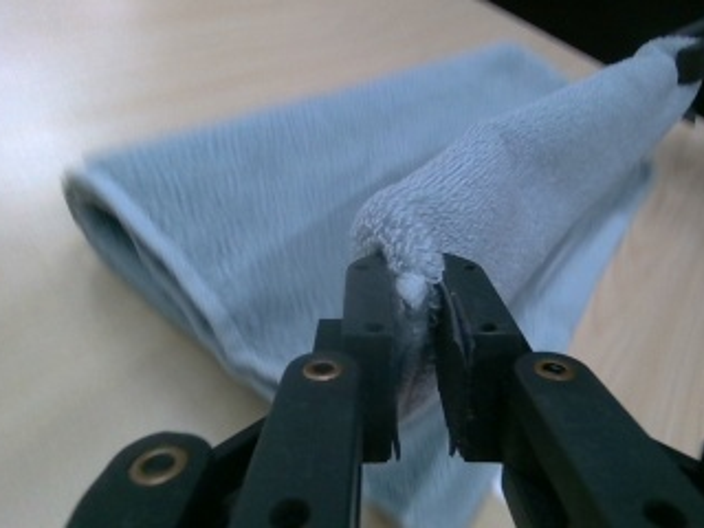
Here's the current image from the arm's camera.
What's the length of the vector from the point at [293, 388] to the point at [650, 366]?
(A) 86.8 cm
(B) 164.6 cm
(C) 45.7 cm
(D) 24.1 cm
(D)
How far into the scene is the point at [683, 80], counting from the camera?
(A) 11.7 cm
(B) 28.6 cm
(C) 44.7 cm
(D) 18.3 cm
(B)
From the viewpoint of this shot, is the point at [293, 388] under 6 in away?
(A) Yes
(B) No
(A)
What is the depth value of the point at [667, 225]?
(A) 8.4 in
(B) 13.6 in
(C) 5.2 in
(B)
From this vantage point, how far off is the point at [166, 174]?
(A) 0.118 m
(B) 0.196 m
(B)
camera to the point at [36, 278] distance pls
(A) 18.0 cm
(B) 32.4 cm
(A)
